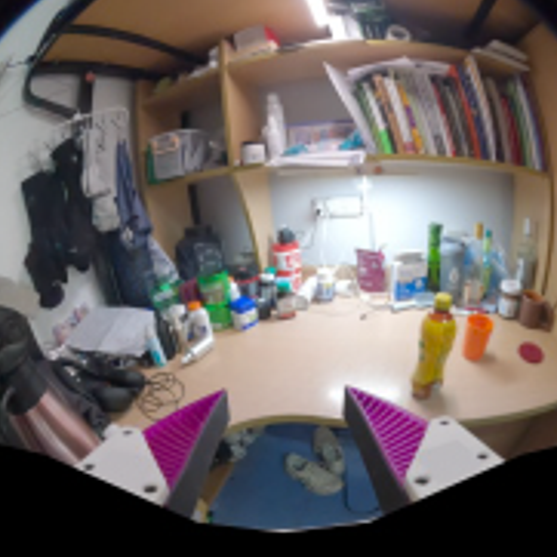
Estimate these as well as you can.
### Could you work out the distance between the point at <253, 503> and the yellow bottle located at <435, 346>?
about 37.8 inches

### Which has the larger depth value, the yellow bottle located at <435, 346> or the point at <253, 503>?
the point at <253, 503>

### what's the real distance the table located at <309, 361> to the orange cup located at <478, 333>
about 15.9 inches

### What's the camera depth reading for the point at <312, 300>?
about 36.7 inches

### Please tell me whether the table located at <309, 361> or the point at <361, 487> is farther from the camera.
the point at <361, 487>

### Tell me how far into the scene the orange cup located at <478, 333> sits, measured from the camera.
about 18.0 inches

### Tell me which of the point at <278, 432> and the point at <487, 238> is more distant from the lens.
the point at <278, 432>

